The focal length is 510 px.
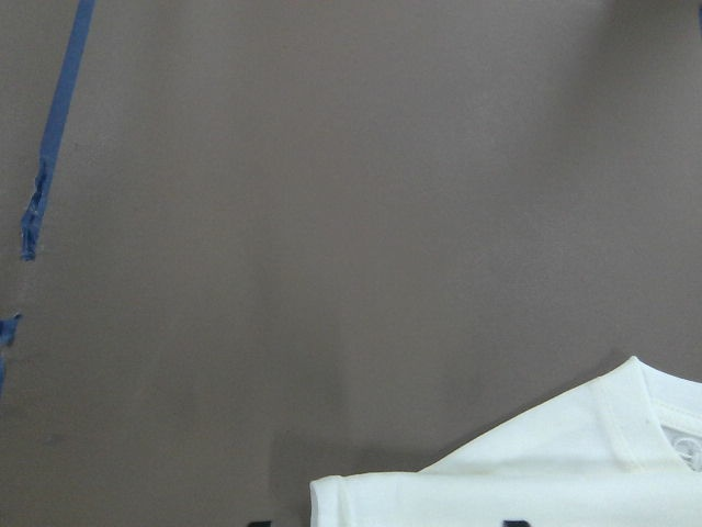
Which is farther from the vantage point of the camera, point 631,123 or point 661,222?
point 631,123

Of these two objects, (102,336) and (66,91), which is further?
(66,91)

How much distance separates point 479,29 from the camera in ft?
1.065

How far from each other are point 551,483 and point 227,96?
0.261 m

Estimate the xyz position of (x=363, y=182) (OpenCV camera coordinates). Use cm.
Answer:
(0.7, -4.6, 28.0)

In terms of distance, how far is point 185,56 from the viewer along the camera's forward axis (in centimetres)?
30.0

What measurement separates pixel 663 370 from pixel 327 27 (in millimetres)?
270

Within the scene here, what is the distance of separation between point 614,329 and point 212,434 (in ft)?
0.672

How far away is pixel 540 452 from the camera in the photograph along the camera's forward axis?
0.236 metres

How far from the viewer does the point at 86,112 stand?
0.282 metres

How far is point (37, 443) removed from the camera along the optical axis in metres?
0.223

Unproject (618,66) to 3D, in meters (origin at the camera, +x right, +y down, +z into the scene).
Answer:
(0.169, -0.127, 0.323)

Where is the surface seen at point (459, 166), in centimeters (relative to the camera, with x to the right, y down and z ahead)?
(6.1, -5.7, 28.8)

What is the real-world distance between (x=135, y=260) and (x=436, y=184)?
0.535 feet

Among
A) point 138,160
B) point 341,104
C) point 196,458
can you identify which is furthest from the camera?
point 341,104

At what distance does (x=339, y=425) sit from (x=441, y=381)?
0.174ft

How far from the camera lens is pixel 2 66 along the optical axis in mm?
288

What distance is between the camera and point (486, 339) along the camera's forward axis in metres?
0.255

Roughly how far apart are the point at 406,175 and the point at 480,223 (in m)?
0.049

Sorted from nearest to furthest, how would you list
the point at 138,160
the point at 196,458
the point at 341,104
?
the point at 196,458 → the point at 138,160 → the point at 341,104

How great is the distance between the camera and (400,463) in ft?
0.761

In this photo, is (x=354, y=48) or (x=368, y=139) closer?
(x=368, y=139)

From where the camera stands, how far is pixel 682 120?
0.312m
